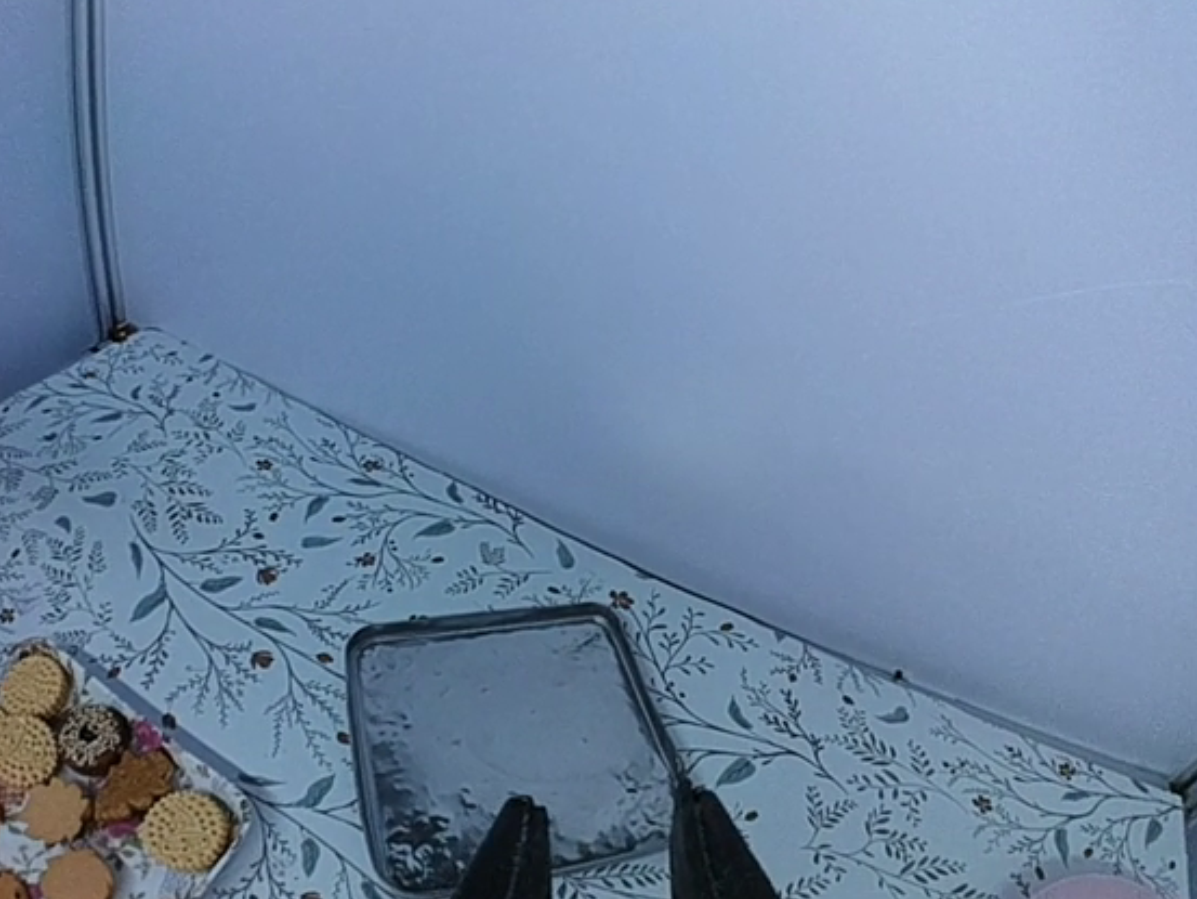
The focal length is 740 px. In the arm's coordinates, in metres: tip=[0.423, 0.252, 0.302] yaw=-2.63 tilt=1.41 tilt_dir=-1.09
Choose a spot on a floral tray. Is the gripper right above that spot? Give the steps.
Floral tray: pixel (152, 897)
Spot straight below the gripper: below the image
Offset right in the image ~ -0.191 m
Offset up in the image ~ 0.054 m
Image right, in the arm's axes = (cos(yaw), sin(yaw)) = (cos(-2.63), sin(-2.63)) = (-0.872, -0.490)
Image up, in the arm's axes = (-sin(yaw), cos(yaw)) = (0.490, -0.872)
Move = offset right * image right + offset up * image up = -0.191 * (-0.872, -0.490) + 0.054 * (0.490, -0.872) = (0.193, 0.047) m
Goal = tip + move = (0.423, 0.252) + (0.193, 0.047) = (0.616, 0.299) m
Distance to move = sqrt(0.193**2 + 0.047**2) = 0.199 m
Lined up (within 0.02 m)? 0.199 >= 0.02, so no
